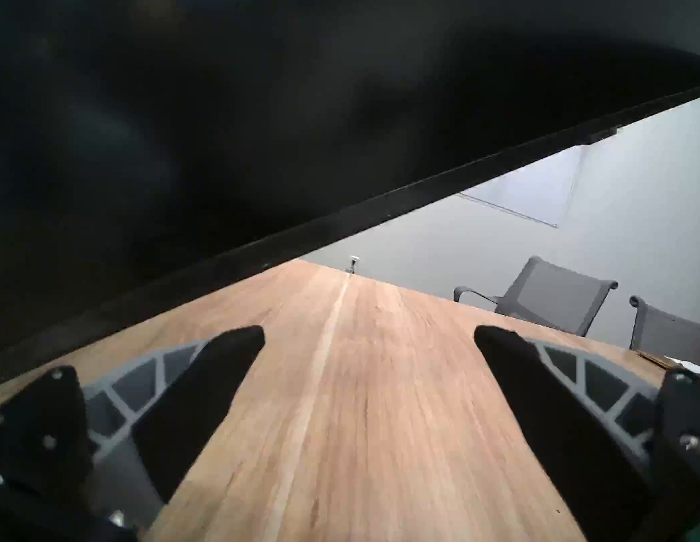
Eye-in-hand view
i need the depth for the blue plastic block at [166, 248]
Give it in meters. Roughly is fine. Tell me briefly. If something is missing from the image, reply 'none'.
none
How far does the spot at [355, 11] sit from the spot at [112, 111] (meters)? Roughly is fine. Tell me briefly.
The estimated distance from the spot at [355, 11] to the spot at [112, 111] is 0.11 meters.
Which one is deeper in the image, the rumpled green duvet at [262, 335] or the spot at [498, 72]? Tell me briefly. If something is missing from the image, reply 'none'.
none
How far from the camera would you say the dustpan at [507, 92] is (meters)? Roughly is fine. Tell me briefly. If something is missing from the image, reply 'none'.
none
